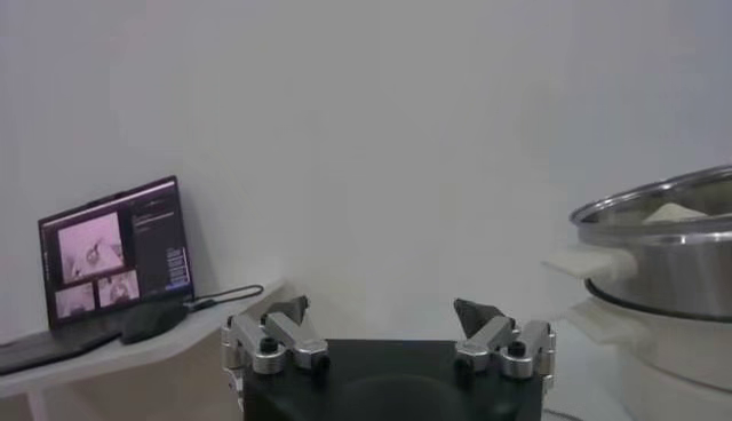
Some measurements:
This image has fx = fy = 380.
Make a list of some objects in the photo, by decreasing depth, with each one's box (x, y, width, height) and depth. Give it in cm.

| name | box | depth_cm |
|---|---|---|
| black laptop | [0, 176, 193, 199] | 83.0 |
| black cable | [189, 284, 75, 28] | 62.7 |
| black computer mouse | [120, 302, 69, 42] | 51.1 |
| silver steamer pot | [571, 166, 161, 157] | 28.3 |

